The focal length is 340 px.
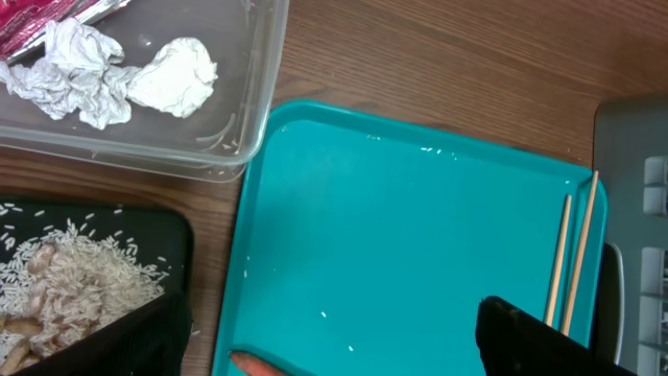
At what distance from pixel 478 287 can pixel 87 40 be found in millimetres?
407

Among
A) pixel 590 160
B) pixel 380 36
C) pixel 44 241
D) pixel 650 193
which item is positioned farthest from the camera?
pixel 590 160

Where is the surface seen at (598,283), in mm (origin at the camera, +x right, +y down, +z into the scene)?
(316, 113, 403)

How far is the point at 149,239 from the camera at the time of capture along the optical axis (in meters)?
0.28

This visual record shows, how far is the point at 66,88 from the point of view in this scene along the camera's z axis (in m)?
0.23

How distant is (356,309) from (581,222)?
29.5 cm

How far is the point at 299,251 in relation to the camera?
0.31 meters

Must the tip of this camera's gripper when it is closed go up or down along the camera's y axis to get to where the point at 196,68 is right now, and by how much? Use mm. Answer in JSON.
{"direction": "up", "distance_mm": 123}

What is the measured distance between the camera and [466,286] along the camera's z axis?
1.183 ft

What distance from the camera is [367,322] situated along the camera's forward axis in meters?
0.33

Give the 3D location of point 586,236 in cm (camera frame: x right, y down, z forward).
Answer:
(29.7, 5.6, 39.8)

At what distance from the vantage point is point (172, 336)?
0.281 feet

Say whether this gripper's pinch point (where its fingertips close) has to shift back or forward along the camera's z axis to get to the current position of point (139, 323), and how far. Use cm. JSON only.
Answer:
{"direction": "back", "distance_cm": 2.3}

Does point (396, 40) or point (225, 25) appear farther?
point (396, 40)

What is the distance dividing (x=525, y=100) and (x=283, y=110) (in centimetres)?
28.0

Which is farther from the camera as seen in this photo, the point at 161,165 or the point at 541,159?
the point at 541,159

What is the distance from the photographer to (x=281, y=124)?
0.989 feet

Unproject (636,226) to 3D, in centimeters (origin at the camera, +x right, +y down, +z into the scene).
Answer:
(33.4, 4.1, 37.3)

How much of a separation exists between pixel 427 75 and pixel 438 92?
0.02 metres

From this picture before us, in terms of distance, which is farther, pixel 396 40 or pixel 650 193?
pixel 650 193

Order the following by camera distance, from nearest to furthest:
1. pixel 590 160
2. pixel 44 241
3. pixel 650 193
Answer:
pixel 44 241, pixel 650 193, pixel 590 160

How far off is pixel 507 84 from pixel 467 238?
0.587 feet

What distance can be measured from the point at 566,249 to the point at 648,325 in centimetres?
10.3

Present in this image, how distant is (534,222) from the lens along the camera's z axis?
385 mm

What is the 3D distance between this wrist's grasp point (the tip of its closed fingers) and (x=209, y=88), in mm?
216

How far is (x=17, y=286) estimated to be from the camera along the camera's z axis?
0.25 meters

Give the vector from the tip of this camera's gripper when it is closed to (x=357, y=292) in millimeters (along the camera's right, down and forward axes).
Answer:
(22, 66, 231)
